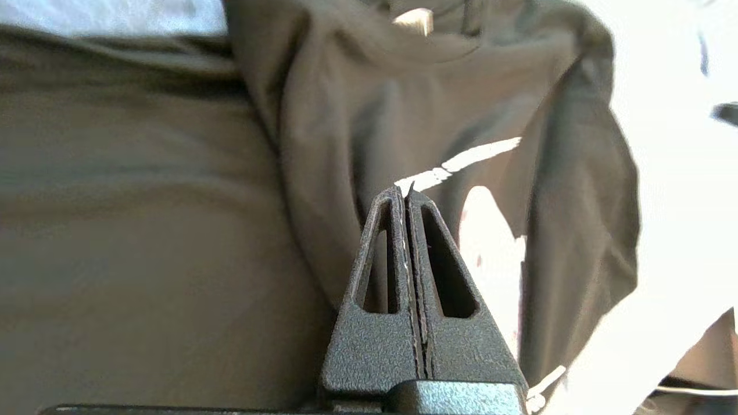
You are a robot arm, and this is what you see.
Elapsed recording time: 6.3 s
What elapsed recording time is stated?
6.3 s
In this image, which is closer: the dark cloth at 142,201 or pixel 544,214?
the dark cloth at 142,201
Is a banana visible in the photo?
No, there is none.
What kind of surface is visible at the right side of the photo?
A bright white surface
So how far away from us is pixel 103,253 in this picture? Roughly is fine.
5 in
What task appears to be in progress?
Handling or folding fabric
